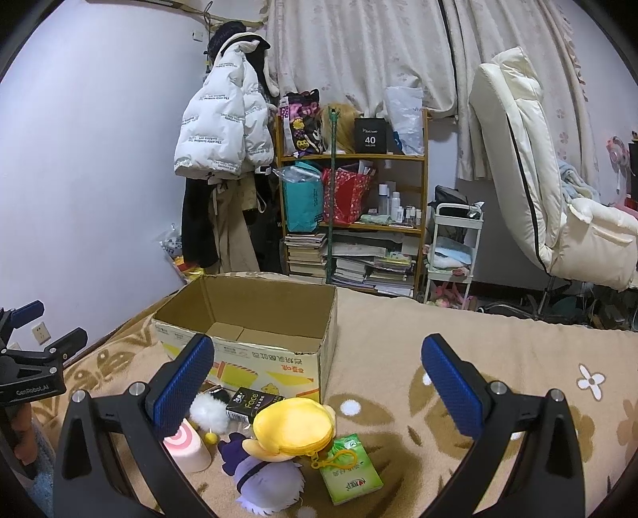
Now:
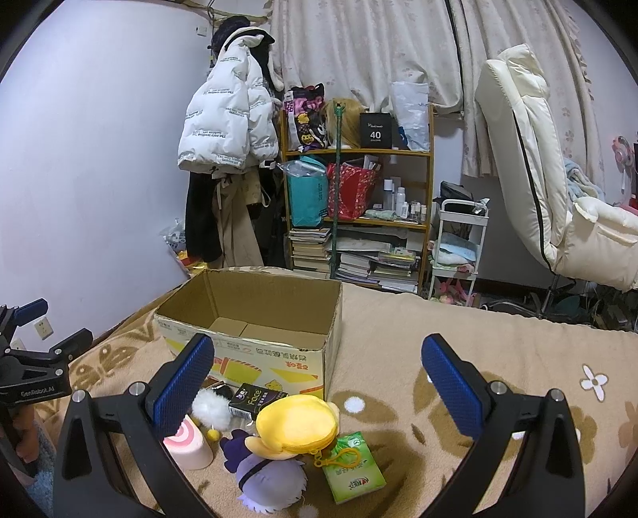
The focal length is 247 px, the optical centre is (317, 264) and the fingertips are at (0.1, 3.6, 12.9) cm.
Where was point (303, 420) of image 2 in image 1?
[300, 422]
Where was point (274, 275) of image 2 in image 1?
[270, 280]
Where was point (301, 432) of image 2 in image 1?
[298, 434]
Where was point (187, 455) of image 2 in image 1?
[185, 458]
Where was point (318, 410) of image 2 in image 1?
[314, 412]
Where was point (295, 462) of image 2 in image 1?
[292, 464]
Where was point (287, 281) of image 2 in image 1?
[282, 285]
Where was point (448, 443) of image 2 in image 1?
[445, 444]
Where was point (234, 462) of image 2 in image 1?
[232, 464]
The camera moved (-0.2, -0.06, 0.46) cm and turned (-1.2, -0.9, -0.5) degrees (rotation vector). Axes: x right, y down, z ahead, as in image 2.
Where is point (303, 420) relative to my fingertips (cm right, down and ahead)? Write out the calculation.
Match in image 1: (300, 422)
Lens distortion: too large to triangulate
Estimated depth ≈ 21.4 cm
Right of the camera ≈ -1.4 cm
Down from the camera ≈ 15.8 cm
Offset = (right, down, depth) - fingertips = (-1.4, 15.8, 21.4) - (0.1, 3.6, 12.9) = (-1.5, 12.2, 8.5) cm
Is that point where the fingertips would close? no
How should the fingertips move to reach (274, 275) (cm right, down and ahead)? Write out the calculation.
Match in image 1: (270, 280)
Lens distortion: small
Corrected for the turn = (270, 280) rotated by (1.2, 0.9, 0.5) degrees = (274, 274)
Disparity in y = 274 - 275 = -1 px, too small to triangulate
Estimated depth ≈ 37.4 cm
Right of the camera = (x - centre x) * depth / focal length = (274 - 317) * 37.4 / 247 = -6.5 cm
Down from the camera = (y - centre y) * depth / focal length = (275 - 264) * 37.4 / 247 = 1.7 cm
Offset = (right, down, depth) - fingertips = (-6.5, 1.7, 37.4) - (0.1, 3.6, 12.9) = (-6.6, -1.9, 24.5) cm
Is that point where the fingertips would close? no
